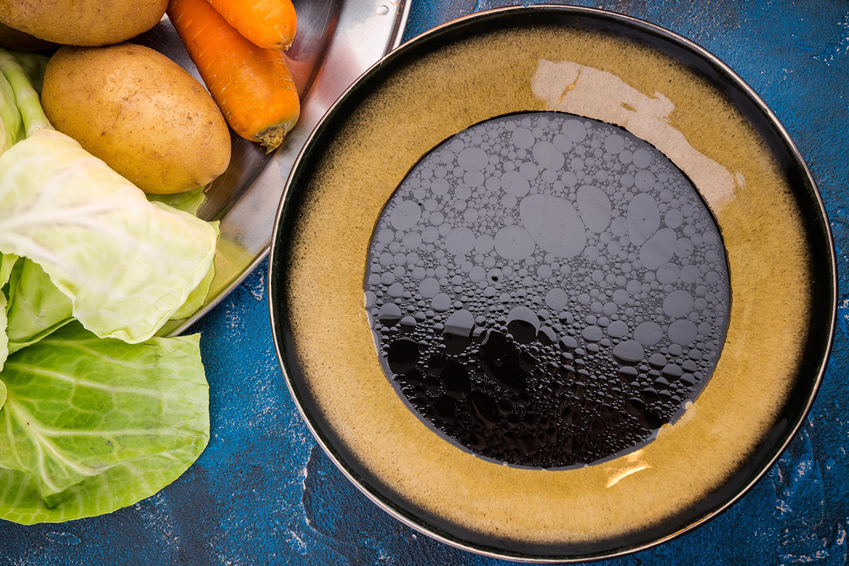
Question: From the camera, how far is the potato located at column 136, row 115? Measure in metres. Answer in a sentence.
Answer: Seen from the camera, the potato located at column 136, row 115 lies at a depth of 0.249 meters.

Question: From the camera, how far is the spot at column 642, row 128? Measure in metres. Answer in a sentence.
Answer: The range from the camera to the spot at column 642, row 128 is 0.260 meters.

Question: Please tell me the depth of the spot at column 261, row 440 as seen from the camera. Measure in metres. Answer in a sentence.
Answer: Measured from the camera, the spot at column 261, row 440 is 0.315 meters away.

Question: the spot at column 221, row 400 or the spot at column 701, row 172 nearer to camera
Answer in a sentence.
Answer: Between the spot at column 221, row 400 and the spot at column 701, row 172, the one closer to the camera is the spot at column 701, row 172.

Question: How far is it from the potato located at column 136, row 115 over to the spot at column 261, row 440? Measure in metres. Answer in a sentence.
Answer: The segment joining the potato located at column 136, row 115 and the spot at column 261, row 440 has a length of 0.176 meters.

